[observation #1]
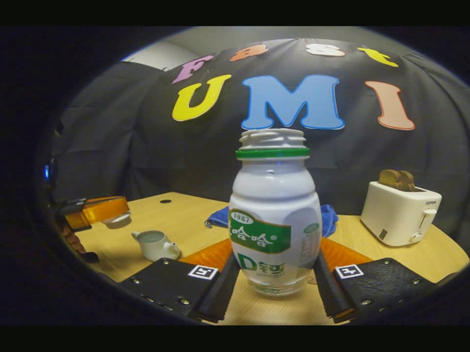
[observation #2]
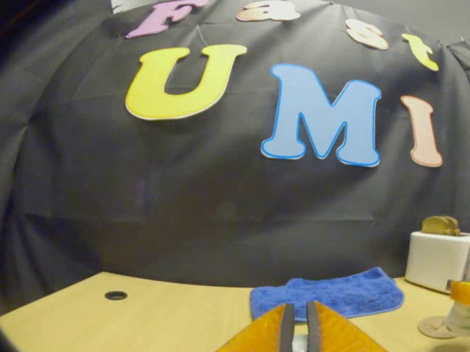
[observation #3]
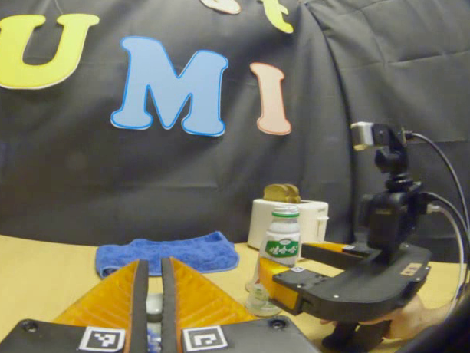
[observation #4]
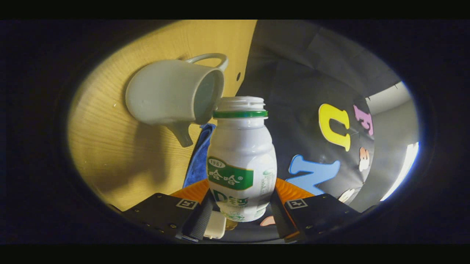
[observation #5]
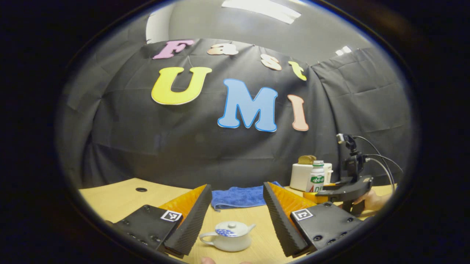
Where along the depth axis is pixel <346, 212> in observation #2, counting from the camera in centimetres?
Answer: 55.0 centimetres.
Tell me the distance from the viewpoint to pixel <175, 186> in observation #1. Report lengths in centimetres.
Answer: Pixel <175, 186> in observation #1 sits about 72.8 centimetres away.
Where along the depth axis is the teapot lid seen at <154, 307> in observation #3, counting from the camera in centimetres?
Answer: Roughly 8.5 centimetres.
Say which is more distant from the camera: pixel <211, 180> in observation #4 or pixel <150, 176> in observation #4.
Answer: It's pixel <150, 176> in observation #4.
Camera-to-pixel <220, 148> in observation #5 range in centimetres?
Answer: Depth: 57.2 centimetres.
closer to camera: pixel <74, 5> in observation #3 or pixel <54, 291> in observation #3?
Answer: Pixel <54, 291> in observation #3 is closer.
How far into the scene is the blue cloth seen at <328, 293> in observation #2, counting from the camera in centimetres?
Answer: About 39.9 centimetres from the camera.
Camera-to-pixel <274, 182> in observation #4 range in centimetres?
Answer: It's about 9.8 centimetres away.
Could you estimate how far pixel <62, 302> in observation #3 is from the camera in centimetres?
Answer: 28.0 centimetres, roughly.
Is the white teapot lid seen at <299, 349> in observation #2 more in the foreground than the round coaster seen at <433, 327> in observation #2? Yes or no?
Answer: yes
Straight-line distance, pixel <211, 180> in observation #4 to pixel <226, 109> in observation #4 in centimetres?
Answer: 6.8 centimetres or so.
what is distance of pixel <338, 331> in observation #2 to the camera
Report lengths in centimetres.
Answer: 7.9 centimetres or so.
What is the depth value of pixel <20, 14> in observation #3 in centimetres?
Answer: I'd say 38.5 centimetres.
